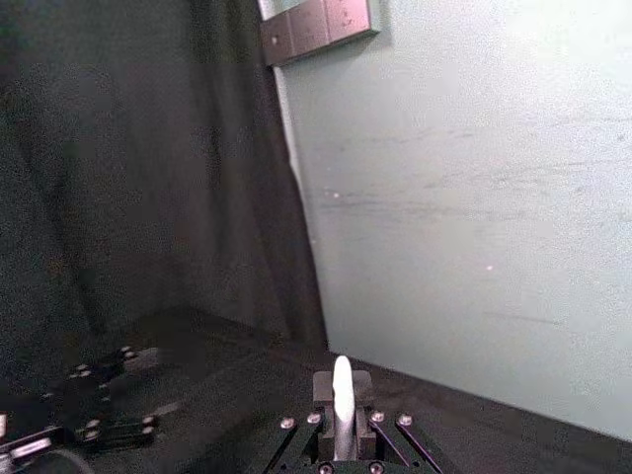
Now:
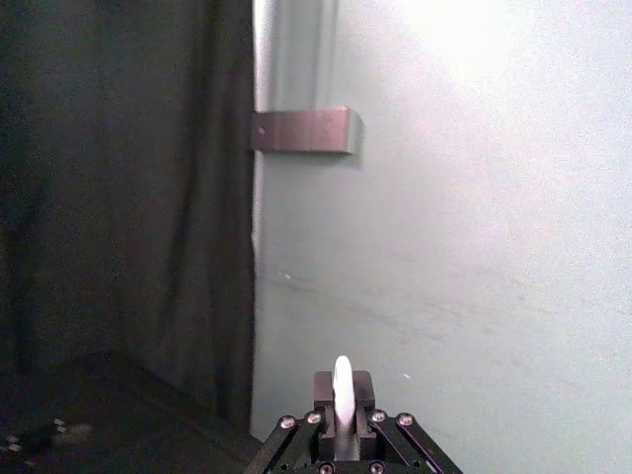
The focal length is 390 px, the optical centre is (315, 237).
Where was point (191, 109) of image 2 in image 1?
[193, 32]
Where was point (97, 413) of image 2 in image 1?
[171, 356]
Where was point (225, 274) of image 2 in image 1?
[271, 207]
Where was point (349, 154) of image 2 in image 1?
[376, 32]
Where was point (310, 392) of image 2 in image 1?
[385, 312]
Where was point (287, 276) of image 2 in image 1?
[336, 194]
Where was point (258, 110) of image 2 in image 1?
[265, 17]
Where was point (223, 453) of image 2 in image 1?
[305, 370]
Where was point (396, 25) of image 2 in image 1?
out of view
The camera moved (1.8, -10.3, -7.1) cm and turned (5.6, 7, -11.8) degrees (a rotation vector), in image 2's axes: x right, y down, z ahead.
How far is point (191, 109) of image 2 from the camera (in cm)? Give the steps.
Same point in image 1: (193, 32)
Lens distortion: small
With the camera's turn undone = (193, 32) rotated by (-5.6, -7, 11.8) degrees = (187, 47)
Parallax in y = 47 - 109 = -62 px
Pixels from centre = 47 - 237 = -190 px
Depth = (focal length · move down - pixels from centre · move ahead) / parallax = (390 · (-10.3) - (-190) · (-7.1)) / (-62) = (-4017 - 1349) / (-62) = -5366 / (-62) = 86.5 cm
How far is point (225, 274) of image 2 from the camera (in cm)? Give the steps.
Same point in image 1: (271, 207)
Lens distortion: small
With the camera's turn undone = (271, 207) rotated by (-5.6, -7, 11.8) degrees = (226, 231)
Parallax in y = 231 - 274 = -43 px
Pixels from centre = 231 - 237 = -6 px
Depth = (focal length · move down - pixels from centre · move ahead) / parallax = (390 · (-10.3) - (-6) · (-7.1)) / (-43) = (-4017 - 42.6) / (-43) = -4059.6 / (-43) = 94.4 cm
